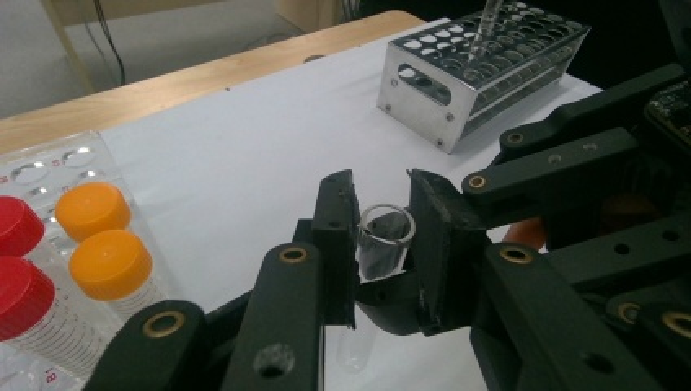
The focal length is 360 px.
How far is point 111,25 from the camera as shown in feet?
6.321

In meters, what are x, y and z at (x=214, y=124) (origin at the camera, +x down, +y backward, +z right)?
(-0.070, -0.347, -0.129)

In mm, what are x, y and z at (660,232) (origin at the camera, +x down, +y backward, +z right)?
(9, -83, 75)

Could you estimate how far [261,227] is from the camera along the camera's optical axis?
0.270 m

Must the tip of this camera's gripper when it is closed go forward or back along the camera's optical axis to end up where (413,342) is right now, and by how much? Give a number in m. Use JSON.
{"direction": "forward", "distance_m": 0.109}

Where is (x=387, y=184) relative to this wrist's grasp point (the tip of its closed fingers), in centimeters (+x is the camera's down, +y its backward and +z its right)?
(-1.1, -20.0, 2.7)

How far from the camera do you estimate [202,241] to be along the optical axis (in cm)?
25.7

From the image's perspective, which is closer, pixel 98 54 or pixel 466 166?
pixel 466 166

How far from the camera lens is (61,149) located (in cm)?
20.8

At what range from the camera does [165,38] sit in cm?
187.7

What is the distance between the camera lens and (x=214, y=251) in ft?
0.827

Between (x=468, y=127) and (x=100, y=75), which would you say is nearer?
(x=468, y=127)

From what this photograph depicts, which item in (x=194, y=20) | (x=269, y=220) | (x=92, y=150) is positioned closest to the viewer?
(x=92, y=150)

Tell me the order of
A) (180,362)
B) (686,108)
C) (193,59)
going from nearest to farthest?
1. (180,362)
2. (686,108)
3. (193,59)

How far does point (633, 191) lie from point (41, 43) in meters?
2.386

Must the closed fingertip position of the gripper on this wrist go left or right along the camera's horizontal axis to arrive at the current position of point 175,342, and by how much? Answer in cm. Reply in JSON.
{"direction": "left", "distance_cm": 3.6}

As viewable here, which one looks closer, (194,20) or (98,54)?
(98,54)

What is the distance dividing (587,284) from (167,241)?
0.253 meters

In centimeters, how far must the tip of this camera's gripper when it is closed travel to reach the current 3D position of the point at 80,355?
11.8

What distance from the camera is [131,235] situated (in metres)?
0.116

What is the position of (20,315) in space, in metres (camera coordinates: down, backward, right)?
(0.032, -0.095, -0.087)

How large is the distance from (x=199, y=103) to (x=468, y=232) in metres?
0.359

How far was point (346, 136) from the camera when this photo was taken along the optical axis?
352 millimetres

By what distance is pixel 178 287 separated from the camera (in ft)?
0.759

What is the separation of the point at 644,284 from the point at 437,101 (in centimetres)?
26.7

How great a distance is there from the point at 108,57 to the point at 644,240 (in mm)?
1869

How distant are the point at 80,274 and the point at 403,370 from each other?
0.571ft
